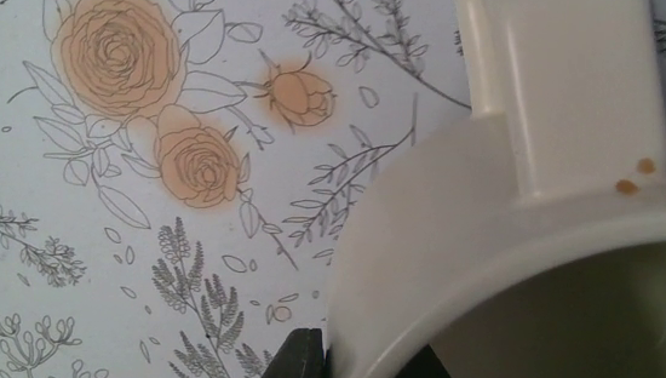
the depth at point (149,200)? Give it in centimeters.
17.1 centimeters

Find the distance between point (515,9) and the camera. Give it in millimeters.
64 millimeters

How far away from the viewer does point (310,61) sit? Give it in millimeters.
150 millimeters

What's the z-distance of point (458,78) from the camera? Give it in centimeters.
14.7 centimeters

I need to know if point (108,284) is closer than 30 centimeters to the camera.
Yes

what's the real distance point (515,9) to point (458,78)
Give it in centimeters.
8.4 centimeters

